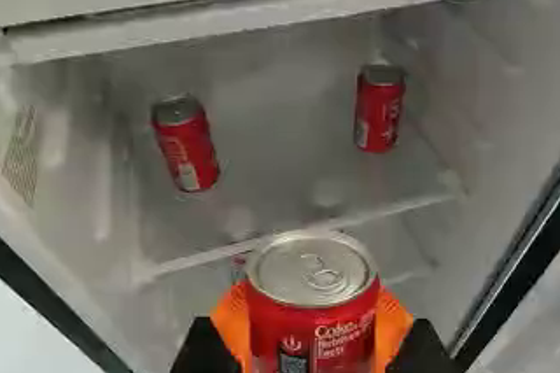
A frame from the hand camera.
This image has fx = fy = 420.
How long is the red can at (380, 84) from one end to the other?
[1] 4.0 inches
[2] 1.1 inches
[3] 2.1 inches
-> [1]
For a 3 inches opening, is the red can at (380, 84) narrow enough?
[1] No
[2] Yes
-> [2]
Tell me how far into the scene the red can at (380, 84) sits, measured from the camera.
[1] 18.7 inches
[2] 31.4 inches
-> [1]
